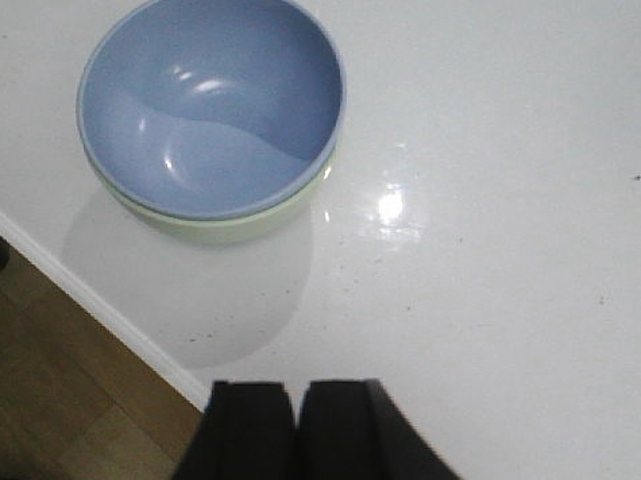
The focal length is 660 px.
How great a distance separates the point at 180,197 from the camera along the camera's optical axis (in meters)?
0.36

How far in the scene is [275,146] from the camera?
1.236 ft

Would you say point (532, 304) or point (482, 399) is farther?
point (532, 304)

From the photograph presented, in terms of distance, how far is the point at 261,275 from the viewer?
0.36m

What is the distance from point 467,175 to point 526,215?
0.134ft

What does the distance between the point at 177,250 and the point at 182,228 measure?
0.05 m

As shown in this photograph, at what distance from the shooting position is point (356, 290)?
363 millimetres

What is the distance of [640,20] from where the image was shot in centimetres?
47.8

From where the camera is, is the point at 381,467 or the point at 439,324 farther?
the point at 439,324

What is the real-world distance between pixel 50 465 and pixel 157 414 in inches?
7.23

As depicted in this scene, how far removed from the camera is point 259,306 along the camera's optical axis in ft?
1.16

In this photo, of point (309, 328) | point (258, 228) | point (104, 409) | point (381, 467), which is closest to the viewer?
point (381, 467)

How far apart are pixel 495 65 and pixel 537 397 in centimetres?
22.3

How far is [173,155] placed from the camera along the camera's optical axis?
37.7 cm

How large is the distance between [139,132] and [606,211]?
10.68 inches

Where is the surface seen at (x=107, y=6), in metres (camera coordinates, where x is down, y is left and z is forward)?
(-0.162, 0.147, 0.458)

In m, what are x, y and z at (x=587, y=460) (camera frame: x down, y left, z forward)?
(0.106, -0.128, 0.327)

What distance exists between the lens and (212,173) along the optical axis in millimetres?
374

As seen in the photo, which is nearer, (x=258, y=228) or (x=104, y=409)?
(x=258, y=228)

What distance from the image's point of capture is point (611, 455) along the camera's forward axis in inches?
12.95

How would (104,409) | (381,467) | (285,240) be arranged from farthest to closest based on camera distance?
(104,409) > (285,240) > (381,467)

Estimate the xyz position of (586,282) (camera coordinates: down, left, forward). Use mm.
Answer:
(23, -145, 374)

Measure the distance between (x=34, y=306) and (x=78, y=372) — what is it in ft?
0.52
